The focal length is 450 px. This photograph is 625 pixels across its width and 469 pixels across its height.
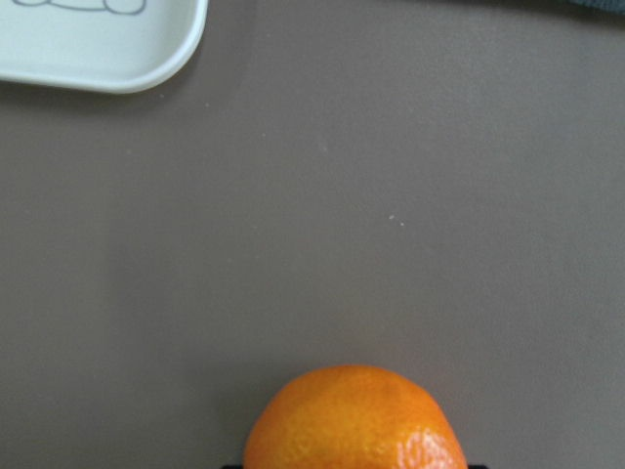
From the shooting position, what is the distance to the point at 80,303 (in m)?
0.184

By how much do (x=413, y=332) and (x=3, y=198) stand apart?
0.581ft

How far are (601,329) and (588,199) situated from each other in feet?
0.164

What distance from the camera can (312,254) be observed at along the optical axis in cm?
18.0

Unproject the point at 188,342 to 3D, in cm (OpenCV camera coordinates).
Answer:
(-5.0, 4.4, 18.1)

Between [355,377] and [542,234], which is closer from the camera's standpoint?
[355,377]

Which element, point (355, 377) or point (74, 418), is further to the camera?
point (74, 418)

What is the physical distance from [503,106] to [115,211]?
161 millimetres

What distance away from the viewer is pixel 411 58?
0.181 metres

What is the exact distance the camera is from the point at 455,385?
174 mm

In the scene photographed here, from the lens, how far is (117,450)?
180 mm

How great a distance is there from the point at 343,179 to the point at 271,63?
2.21 inches

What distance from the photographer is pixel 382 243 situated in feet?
0.584

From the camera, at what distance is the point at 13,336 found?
7.29 inches

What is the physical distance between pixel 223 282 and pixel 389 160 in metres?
0.082

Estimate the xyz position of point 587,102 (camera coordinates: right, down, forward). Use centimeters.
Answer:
(10.7, -5.1, 17.6)

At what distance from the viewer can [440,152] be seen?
0.586 ft

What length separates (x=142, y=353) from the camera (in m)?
0.182

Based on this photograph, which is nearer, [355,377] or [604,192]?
[355,377]

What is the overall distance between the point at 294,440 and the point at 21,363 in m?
0.126

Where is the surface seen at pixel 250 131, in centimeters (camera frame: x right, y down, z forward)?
(-2.6, -4.1, 18.4)
